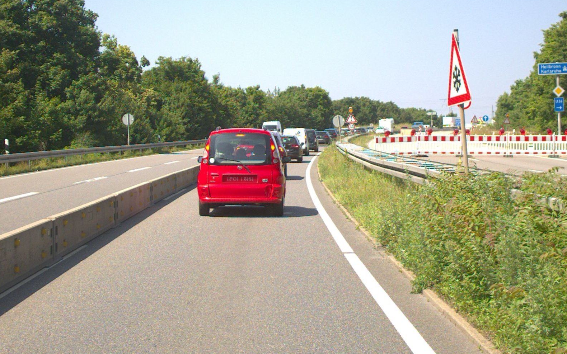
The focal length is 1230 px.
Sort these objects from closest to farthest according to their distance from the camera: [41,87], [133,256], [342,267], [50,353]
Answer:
[50,353], [342,267], [133,256], [41,87]

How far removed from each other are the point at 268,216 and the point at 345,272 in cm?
923

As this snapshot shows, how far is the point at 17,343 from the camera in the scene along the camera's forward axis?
8.90 m

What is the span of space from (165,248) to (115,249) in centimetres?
68

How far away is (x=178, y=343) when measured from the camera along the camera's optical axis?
889 centimetres

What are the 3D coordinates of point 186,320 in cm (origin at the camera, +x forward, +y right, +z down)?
(1010, -79, 117)

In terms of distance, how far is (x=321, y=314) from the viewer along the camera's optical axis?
417 inches

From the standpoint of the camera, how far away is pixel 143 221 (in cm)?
2170

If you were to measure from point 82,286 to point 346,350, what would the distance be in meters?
4.32

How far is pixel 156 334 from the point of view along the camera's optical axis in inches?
368

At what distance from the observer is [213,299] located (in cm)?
1132

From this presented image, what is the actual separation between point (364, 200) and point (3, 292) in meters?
13.1

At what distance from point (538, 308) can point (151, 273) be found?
7019 mm

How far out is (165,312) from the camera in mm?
10637

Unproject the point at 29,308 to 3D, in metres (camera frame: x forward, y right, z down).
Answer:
(10.60, -2.19, 1.13)

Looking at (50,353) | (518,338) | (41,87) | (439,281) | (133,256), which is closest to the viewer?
(518,338)

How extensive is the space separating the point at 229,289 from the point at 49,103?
57.3 metres

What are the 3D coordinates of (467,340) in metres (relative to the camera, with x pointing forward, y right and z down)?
(9.17, 1.37, 1.21)

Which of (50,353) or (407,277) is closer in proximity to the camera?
(50,353)

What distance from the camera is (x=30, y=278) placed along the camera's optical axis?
495 inches

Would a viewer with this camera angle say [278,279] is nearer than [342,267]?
Yes

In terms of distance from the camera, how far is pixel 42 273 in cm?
1331

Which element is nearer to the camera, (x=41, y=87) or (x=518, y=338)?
(x=518, y=338)
